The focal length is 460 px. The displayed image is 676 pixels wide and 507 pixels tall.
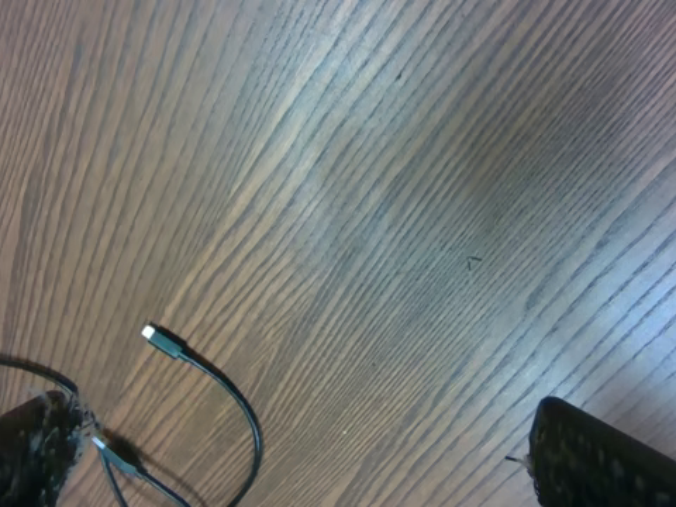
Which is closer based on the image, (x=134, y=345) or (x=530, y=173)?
(x=530, y=173)

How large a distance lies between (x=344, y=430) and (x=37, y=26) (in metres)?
0.309

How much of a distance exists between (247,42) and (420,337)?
7.45 inches

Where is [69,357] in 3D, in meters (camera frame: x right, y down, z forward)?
(-0.199, 0.077, 0.326)

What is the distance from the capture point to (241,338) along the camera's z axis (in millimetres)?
294

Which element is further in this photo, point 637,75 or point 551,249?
point 551,249

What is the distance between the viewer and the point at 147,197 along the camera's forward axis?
10.77 inches

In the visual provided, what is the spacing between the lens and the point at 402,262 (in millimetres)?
259

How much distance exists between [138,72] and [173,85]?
2.2 cm

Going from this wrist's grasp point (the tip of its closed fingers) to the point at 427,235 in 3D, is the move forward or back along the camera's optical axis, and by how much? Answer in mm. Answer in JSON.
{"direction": "forward", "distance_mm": 157}

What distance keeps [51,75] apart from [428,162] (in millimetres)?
226

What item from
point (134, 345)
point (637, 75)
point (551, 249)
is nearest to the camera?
point (637, 75)

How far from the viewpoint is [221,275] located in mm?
282

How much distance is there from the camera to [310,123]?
243mm

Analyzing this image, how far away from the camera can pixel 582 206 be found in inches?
9.18

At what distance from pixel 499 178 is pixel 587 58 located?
6.4 centimetres

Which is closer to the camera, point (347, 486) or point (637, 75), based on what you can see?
point (637, 75)

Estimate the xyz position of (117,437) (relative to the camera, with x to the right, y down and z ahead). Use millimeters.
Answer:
(-171, 143, 344)

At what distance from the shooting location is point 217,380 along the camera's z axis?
12.15 inches

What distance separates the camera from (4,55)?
0.854ft

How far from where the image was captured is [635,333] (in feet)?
0.815

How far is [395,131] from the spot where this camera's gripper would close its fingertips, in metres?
0.176

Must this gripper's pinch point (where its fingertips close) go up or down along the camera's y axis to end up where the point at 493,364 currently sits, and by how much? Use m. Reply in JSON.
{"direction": "down", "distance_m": 0.029}

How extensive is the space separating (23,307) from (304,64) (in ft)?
0.879

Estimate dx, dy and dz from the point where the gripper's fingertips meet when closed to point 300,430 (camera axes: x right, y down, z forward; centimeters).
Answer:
(-2.0, 8.5, 21.4)

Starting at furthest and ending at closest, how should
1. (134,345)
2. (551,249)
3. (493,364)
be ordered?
(134,345) → (493,364) → (551,249)

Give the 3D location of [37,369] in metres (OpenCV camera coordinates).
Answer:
(-0.231, 0.090, 0.336)
